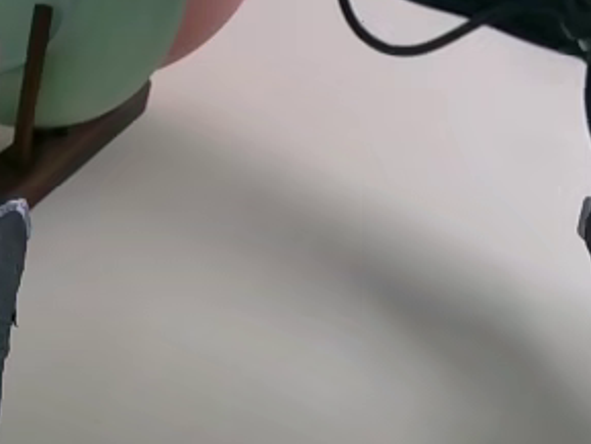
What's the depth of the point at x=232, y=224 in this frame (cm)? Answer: 35.8 centimeters
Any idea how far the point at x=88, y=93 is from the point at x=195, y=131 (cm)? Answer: 8.6 centimeters
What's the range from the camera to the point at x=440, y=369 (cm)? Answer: 32.1 centimeters
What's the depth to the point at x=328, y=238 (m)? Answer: 0.369 meters
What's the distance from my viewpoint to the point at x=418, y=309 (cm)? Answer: 34.5 centimeters
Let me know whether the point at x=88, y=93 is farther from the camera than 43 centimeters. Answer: no
